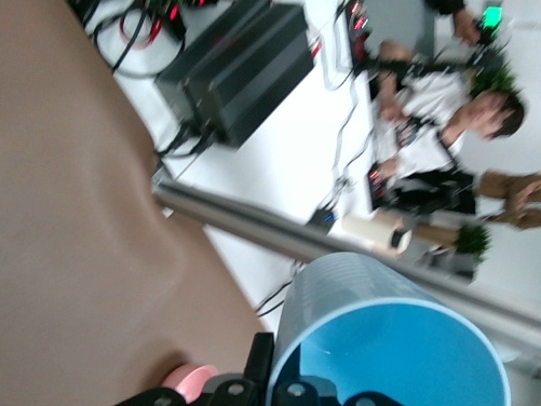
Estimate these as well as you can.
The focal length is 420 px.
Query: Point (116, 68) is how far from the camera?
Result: 22.5 inches
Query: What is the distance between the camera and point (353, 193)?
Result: 52.2 inches
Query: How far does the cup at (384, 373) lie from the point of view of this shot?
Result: 7.9 inches
